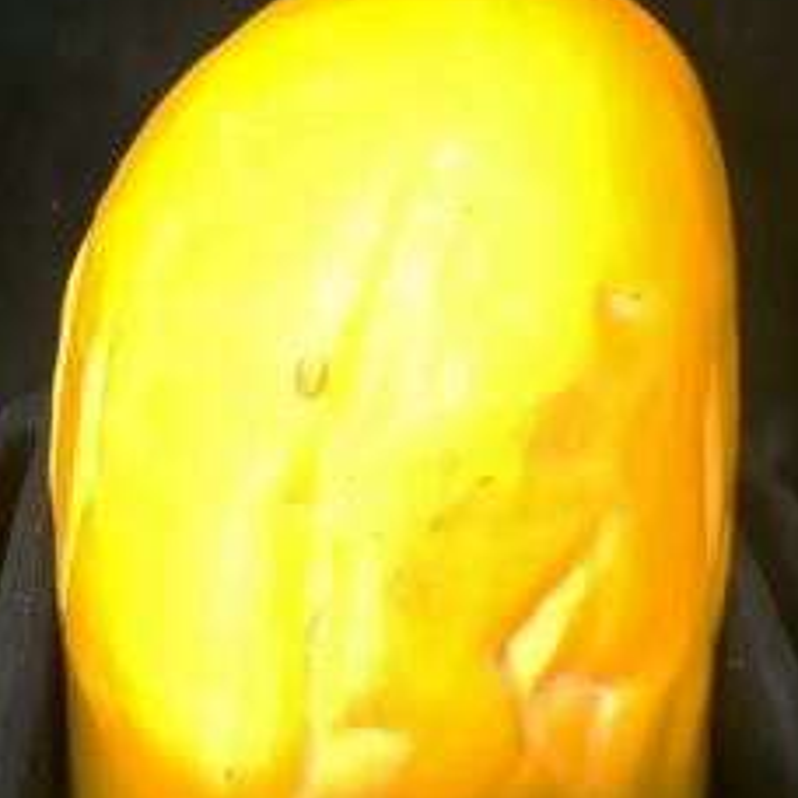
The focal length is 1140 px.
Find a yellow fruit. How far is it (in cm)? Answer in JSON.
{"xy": [397, 393], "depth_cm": 8.4}
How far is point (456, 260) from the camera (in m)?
0.09
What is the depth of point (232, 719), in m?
0.09
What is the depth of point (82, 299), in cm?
10.1
